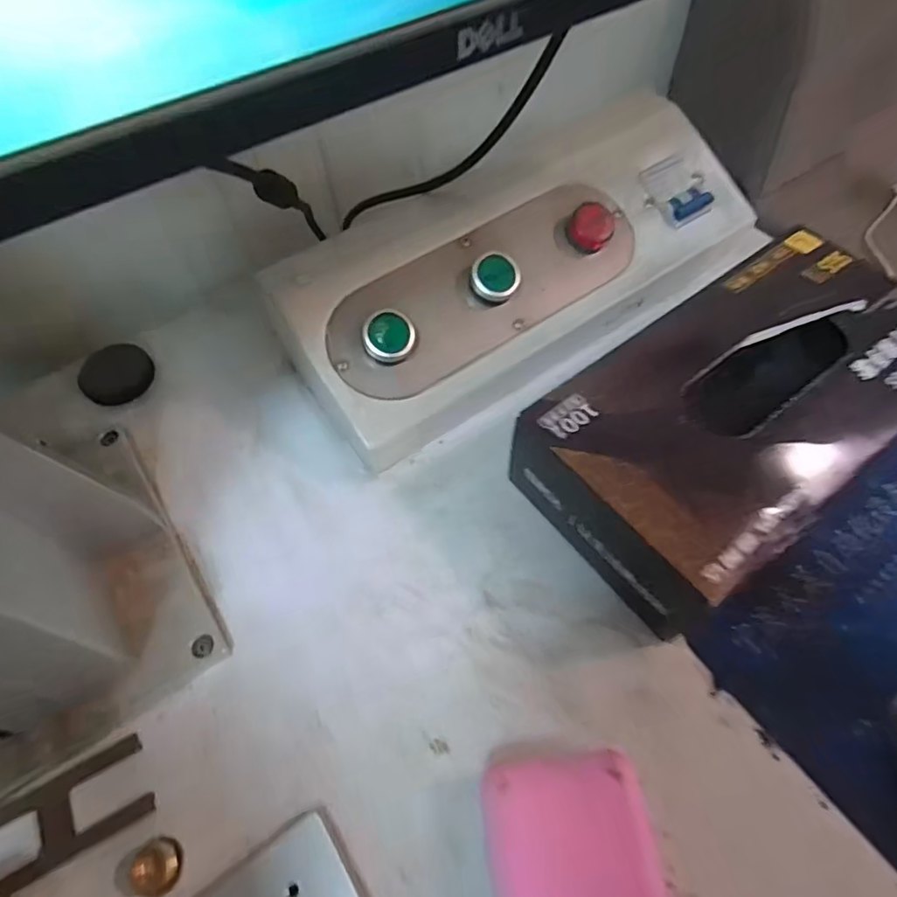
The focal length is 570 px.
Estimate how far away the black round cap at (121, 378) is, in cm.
37.3
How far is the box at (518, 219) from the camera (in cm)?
36.4
